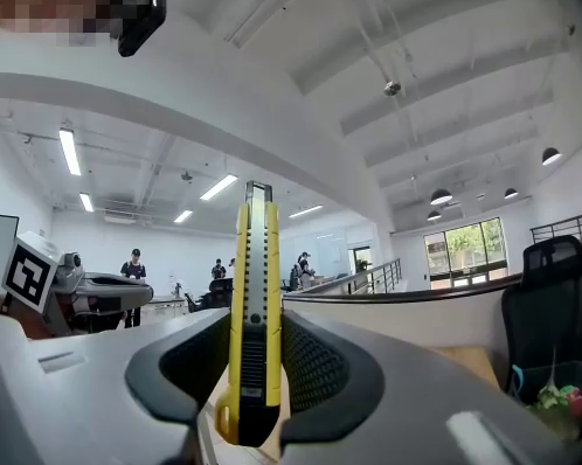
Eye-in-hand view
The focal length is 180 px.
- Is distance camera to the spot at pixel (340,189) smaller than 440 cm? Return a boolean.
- true
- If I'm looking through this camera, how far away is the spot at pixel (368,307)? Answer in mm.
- 964 mm
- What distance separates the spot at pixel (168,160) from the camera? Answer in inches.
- 123.0 in
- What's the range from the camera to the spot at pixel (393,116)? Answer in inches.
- 118.5 in
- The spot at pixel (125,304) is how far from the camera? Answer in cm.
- 15.5 cm
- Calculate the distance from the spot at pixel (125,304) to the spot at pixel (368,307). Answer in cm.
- 109.6 cm
